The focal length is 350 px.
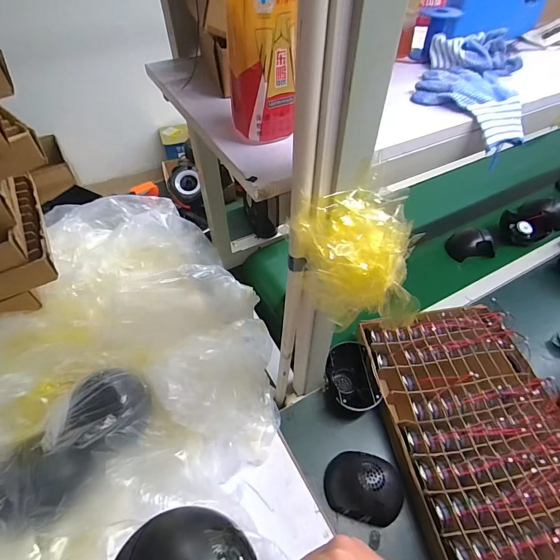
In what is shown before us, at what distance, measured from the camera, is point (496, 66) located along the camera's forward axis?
519mm

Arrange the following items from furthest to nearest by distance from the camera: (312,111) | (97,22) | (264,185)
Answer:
(97,22) → (264,185) → (312,111)

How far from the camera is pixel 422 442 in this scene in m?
0.618

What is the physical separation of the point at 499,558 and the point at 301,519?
0.299 m

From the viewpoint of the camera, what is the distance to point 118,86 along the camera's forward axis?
7.609 ft

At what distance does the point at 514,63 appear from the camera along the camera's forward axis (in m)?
0.516

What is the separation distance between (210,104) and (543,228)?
1027 mm

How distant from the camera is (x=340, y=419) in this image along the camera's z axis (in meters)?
0.699

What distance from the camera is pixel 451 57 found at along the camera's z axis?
20.84 inches

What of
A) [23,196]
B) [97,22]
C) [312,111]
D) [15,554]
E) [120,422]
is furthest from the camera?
[97,22]

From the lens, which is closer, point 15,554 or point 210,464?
point 15,554

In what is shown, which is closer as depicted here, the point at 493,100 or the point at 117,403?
the point at 493,100

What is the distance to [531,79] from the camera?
0.654 meters

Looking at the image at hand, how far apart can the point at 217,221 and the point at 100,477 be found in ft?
1.919

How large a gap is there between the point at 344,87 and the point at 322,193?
0.094m

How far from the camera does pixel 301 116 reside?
0.272m

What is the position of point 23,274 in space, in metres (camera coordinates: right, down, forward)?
(-0.432, -0.009, 0.584)

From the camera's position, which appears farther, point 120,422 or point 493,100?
point 120,422

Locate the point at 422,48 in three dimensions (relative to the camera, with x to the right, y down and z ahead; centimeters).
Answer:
(23.6, -38.5, 57.6)

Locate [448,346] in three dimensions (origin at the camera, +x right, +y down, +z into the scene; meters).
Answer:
(0.360, 0.142, 0.741)

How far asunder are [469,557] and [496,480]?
0.129 meters

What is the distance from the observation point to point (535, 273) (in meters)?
0.938

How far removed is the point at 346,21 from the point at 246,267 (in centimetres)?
88.5
